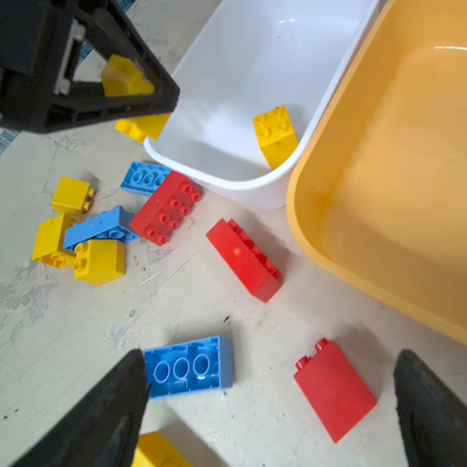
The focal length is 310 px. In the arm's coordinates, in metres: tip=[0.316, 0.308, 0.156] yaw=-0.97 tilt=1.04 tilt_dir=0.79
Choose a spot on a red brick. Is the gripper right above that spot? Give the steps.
Red brick: pixel (335, 388)
Going straight down, the gripper lands at: (331, 389)
Gap right in the image ≈ 0.003 m
Gap up in the image ≈ 0.001 m
Image right, in the arm's axes = (cos(yaw), sin(yaw)) = (cos(-0.97), sin(-0.97)) = (0.565, -0.825)
Image up, in the arm's axes = (-sin(yaw), cos(yaw)) = (0.825, 0.565)
Move = gap right · image right + gap up · image up = 0.003 · (0.565, -0.825) + 0.001 · (0.825, 0.565) = (0.003, -0.002) m
Goal = tip + move = (0.316, 0.308) + (0.003, -0.002) = (0.319, 0.306) m
Distance to move = √(0.003² + (-0.002)²) = 0.004 m
Lined up (within 0.02 m)? 0.004 < 0.02, so yes
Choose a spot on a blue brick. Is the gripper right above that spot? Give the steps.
Blue brick: pixel (188, 366)
Going straight down, the gripper lands at: (331, 389)
Gap right in the image ≈ -0.108 m
Gap up in the image ≈ 0.014 m
Image right, in the arm's axes = (cos(yaw), sin(yaw)) = (cos(-0.97), sin(-0.97)) = (0.565, -0.825)
Image up, in the arm's axes = (-sin(yaw), cos(yaw)) = (0.825, 0.565)
Move = gap right · image right + gap up · image up = -0.108 · (0.565, -0.825) + 0.014 · (0.825, 0.565) = (-0.049, 0.097) m
Goal = tip + move = (0.316, 0.308) + (-0.049, 0.097) = (0.267, 0.405) m
Distance to move = √((-0.049)² + 0.097²) = 0.109 m
Lined up (within 0.02 m)? 0.109 ≥ 0.02, so no
